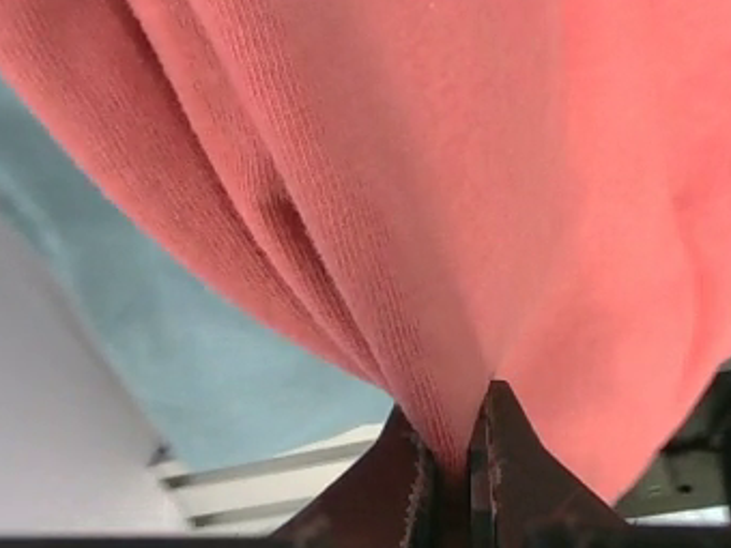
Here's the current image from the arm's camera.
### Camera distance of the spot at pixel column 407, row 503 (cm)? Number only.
8.7

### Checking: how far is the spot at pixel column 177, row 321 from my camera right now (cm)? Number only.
35.1

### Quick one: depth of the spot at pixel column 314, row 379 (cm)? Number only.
34.6

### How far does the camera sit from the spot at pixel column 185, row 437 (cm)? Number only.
38.4

